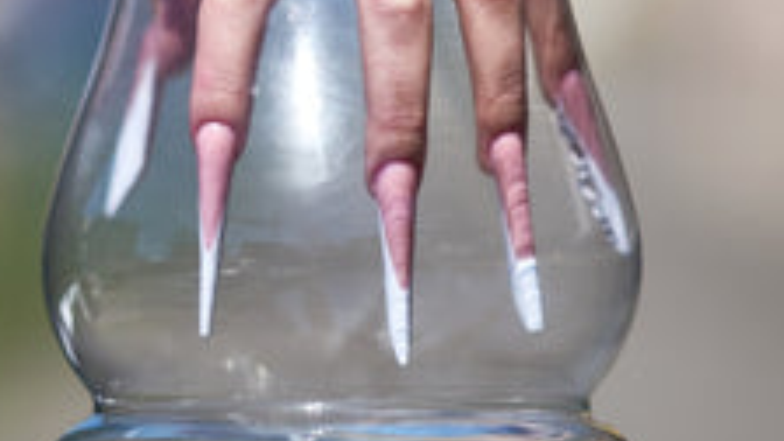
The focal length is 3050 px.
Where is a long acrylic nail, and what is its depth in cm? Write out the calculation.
Location: (211, 208)
Opposite edges: (204, 334), (218, 124)
Size in pixels = √((218 − 204)² + (334 − 124)²) = 210 px
Actual size ≈ 4.8 cm
Distance = focal length × actual size ÷ size in pixels = 3050 × 4.8 ÷ 210 = 69.7 cm
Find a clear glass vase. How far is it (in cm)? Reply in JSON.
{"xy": [341, 152], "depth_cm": 69.0}
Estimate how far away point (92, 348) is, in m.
0.714
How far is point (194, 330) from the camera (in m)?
0.695
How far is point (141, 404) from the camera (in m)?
0.709
